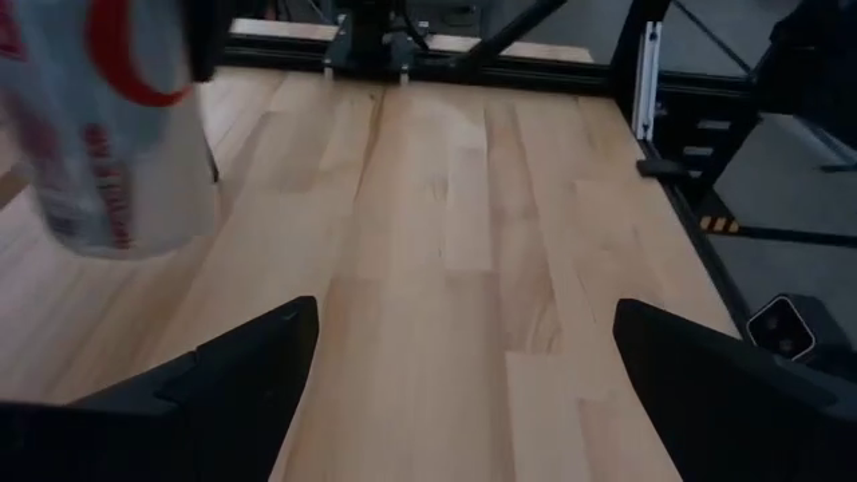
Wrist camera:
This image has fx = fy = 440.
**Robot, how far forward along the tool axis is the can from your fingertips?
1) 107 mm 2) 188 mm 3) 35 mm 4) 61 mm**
4

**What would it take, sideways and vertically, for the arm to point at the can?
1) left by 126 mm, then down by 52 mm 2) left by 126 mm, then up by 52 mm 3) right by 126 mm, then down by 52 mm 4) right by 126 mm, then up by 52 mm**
2

